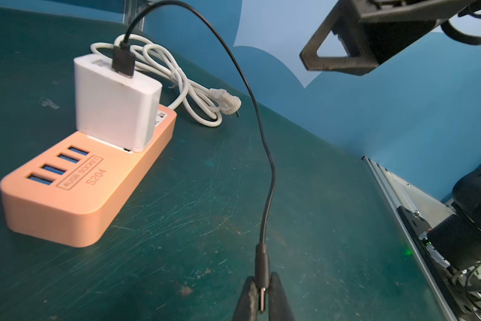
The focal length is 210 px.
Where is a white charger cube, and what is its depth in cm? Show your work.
Pixel: (117, 101)
Edge pixels: (97, 138), (122, 74)
Apparent size = √((122 - 97)² + (138 - 74)²) = 69 px
Actual size ≈ 4.9 cm
Depth = focal length × actual size / apparent size = 210 × 4.9 / 69 = 14.9 cm
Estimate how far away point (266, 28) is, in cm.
46.5
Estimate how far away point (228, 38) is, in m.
0.485
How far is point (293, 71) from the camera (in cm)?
49.4
